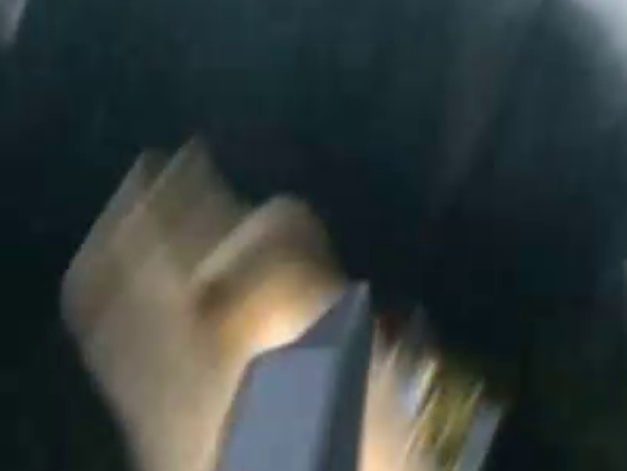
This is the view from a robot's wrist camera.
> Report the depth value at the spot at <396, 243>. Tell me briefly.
The camera is separated from the spot at <396, 243> by 9.8 inches.
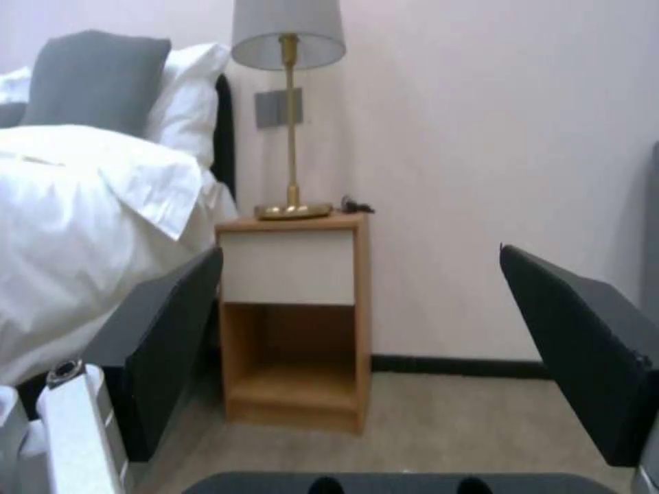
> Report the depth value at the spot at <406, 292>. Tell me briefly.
The camera is separated from the spot at <406, 292> by 45.9 inches.
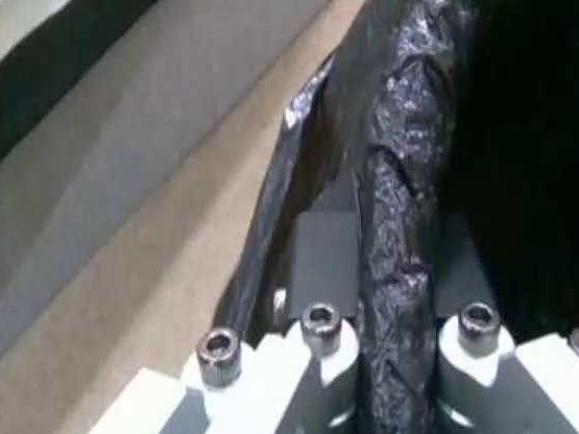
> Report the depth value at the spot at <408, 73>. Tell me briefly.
The camera is separated from the spot at <408, 73> by 3.9 inches.
